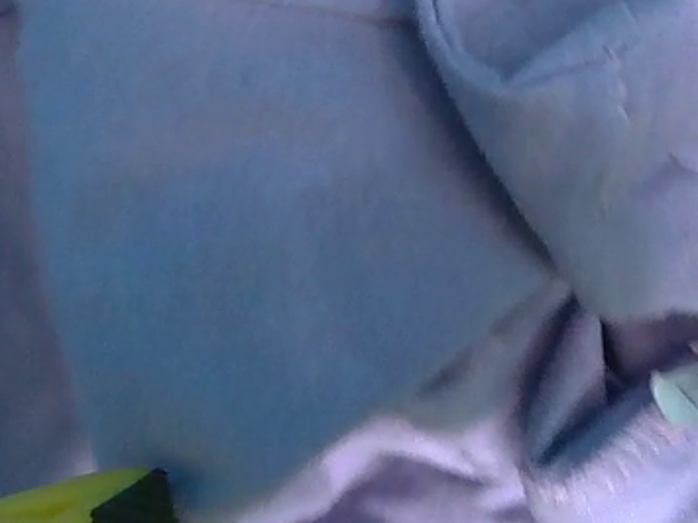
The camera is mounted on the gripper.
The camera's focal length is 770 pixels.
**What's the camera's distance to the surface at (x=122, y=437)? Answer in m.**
0.093

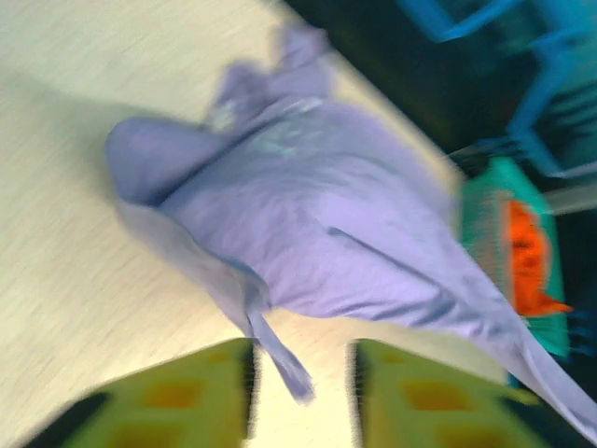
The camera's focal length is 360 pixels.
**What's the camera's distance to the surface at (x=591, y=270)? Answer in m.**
0.782

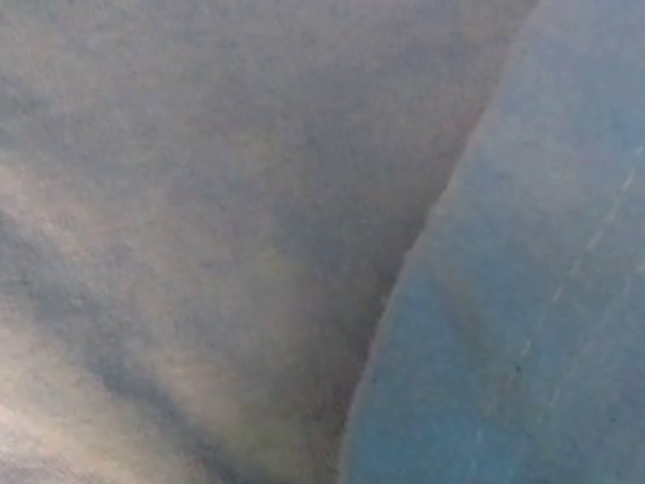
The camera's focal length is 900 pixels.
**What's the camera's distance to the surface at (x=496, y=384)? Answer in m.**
0.088

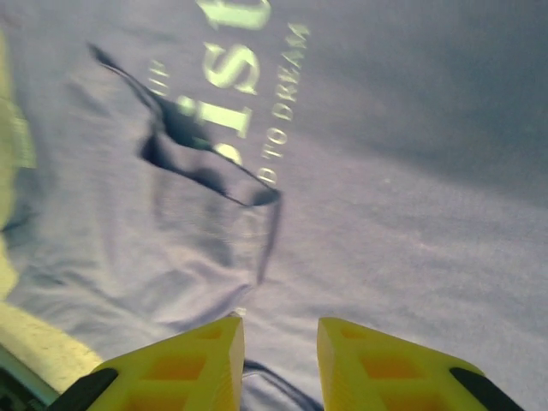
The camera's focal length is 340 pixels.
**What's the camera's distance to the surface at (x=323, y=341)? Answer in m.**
0.082

